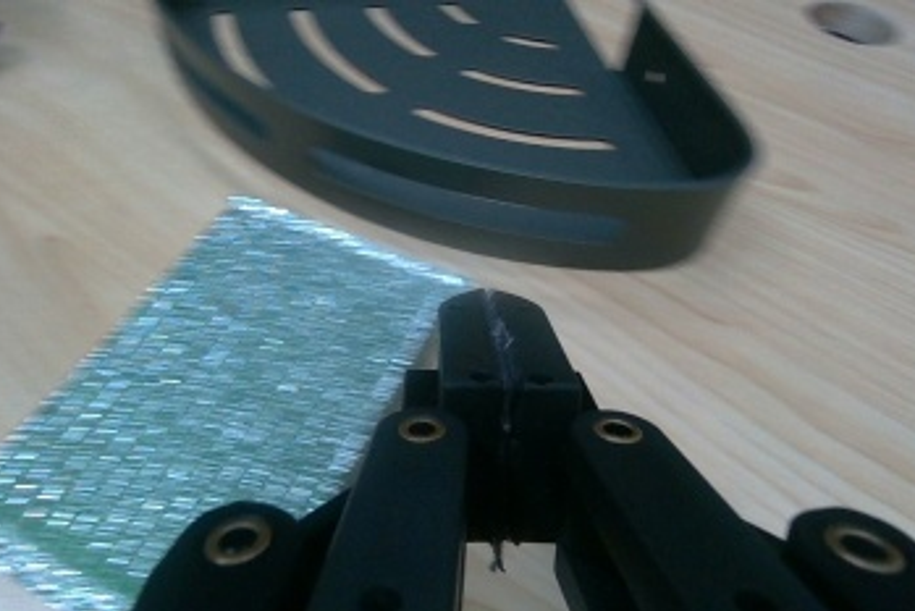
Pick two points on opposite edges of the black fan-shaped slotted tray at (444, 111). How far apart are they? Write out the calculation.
Physical span ≈ 19.5 cm
Opposite edges: (229, 133), (743, 133)
Span in pixels = 743 - 229 = 514 px
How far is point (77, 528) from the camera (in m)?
0.145
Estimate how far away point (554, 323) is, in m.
0.195
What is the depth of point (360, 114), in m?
0.255
